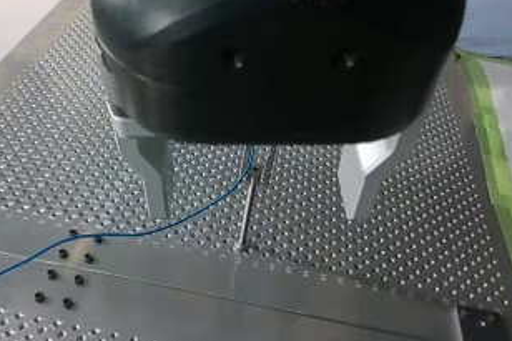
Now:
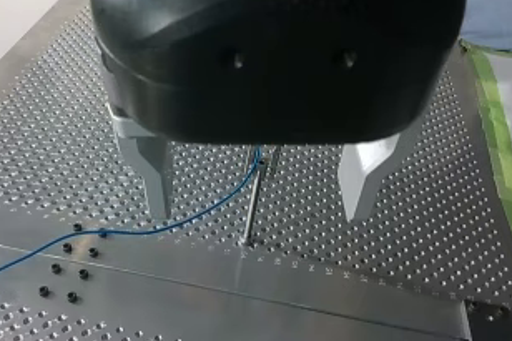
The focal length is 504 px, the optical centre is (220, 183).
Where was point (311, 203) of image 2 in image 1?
[306, 209]
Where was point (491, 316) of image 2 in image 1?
[483, 322]
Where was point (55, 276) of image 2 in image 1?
[51, 282]
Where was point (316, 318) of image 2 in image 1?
[310, 324]
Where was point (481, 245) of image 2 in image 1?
[474, 251]
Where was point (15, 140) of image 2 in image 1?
[12, 145]
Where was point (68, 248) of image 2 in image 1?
[64, 254]
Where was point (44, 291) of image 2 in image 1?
[39, 297]
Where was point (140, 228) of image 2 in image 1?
[135, 232]
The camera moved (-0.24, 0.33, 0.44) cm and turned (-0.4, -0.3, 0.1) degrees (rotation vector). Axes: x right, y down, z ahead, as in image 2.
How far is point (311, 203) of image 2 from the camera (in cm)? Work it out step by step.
Same point in image 1: (306, 209)
Lens distortion: small
Corrected for the turn = (306, 209) rotated by (0.4, 0.3, -0.1) degrees = (309, 205)
Disparity in x = 309 - 311 = -2 px, too small to triangulate
Depth by eye ≈ 65.8 cm
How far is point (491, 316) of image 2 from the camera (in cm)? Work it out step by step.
Same point in image 1: (483, 322)
Lens distortion: small
Corrected for the turn = (483, 322) rotated by (0.4, 0.3, -0.1) degrees = (486, 318)
Disparity in x = 486 - 491 = -5 px, too small to triangulate
Depth by eye ≈ 55.1 cm
